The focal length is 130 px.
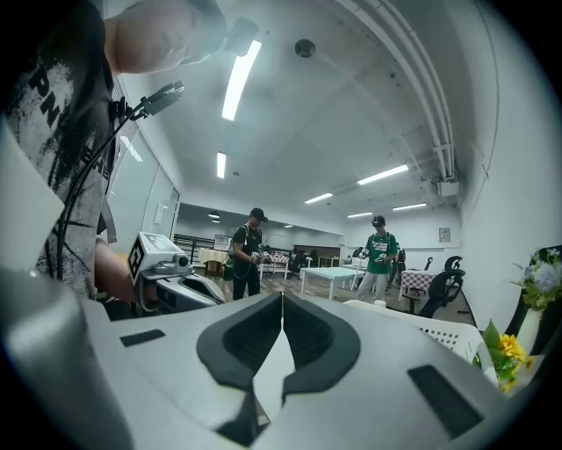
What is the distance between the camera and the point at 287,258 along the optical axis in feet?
14.967

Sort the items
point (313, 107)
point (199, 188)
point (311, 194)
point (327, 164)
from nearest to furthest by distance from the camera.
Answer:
point (313, 107) < point (327, 164) < point (199, 188) < point (311, 194)

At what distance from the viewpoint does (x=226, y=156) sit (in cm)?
379.3

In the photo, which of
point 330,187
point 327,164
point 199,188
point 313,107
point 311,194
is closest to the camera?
point 313,107

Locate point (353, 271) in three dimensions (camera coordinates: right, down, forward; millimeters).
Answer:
(1511, 967, 2560)

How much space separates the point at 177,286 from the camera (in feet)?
0.460

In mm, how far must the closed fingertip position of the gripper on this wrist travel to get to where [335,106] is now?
3103

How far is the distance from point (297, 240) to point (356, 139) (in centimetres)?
504.7

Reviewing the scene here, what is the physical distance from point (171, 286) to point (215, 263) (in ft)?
14.416

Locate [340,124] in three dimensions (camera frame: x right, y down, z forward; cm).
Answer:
(123.0, -215.8, 229.8)

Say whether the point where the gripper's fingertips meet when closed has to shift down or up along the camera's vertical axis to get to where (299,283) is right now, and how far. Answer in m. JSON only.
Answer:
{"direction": "down", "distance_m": 1.848}

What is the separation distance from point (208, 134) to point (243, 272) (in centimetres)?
347.1

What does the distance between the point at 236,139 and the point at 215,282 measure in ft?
12.598

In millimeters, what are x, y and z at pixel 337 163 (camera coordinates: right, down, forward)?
(1650, -1850, 3605)

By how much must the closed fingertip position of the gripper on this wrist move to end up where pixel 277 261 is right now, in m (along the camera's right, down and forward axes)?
(-0.147, 1.167, 4.341)

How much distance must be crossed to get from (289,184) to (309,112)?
3174 millimetres

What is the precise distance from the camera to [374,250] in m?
1.940

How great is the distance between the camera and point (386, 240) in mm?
1832

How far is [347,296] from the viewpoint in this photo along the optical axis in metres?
3.076

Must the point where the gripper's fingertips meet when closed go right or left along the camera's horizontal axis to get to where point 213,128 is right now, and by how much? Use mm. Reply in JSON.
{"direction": "left", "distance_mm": 1691}

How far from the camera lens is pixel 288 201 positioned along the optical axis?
5.981 m

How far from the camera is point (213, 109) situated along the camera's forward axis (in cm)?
210.0

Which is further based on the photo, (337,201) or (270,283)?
(337,201)

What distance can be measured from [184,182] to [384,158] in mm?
6376

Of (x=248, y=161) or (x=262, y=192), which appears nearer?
(x=248, y=161)

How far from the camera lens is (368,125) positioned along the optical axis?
208.9 cm

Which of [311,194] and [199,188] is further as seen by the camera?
[311,194]
